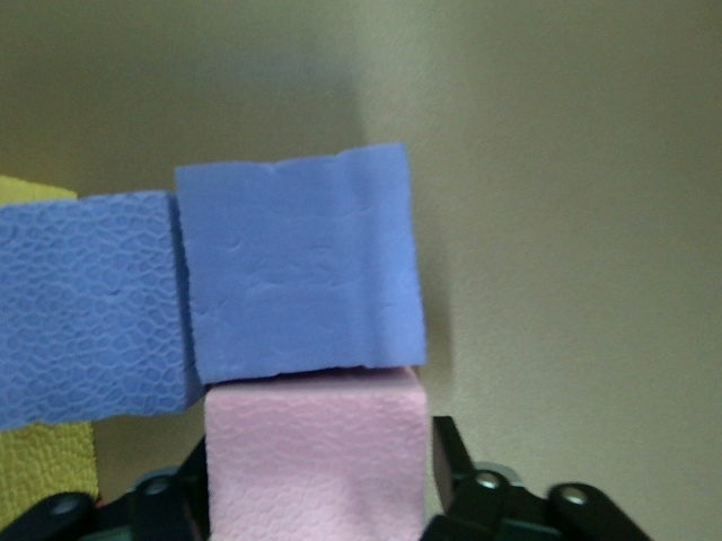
fingertips to the purple cube under 0.18 meters? (Y/N) -> Y
